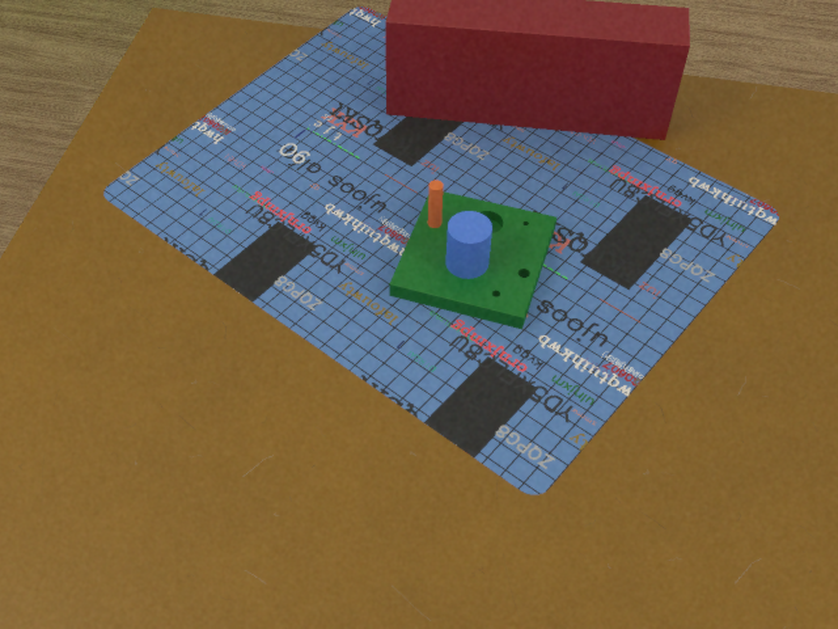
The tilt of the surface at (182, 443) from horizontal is 0°.
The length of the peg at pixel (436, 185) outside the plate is 0.038 m.
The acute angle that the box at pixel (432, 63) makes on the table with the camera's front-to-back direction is 83°.
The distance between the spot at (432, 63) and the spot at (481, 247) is 0.178 m.
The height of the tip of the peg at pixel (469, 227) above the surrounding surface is 0.036 m.
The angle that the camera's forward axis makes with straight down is 38°.
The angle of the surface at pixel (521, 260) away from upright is 90°.
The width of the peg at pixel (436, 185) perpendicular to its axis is 0.010 m.
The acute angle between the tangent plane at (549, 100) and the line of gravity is 0°.
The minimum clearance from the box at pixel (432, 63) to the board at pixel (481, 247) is 0.089 m.
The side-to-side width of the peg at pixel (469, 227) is 0.029 m.
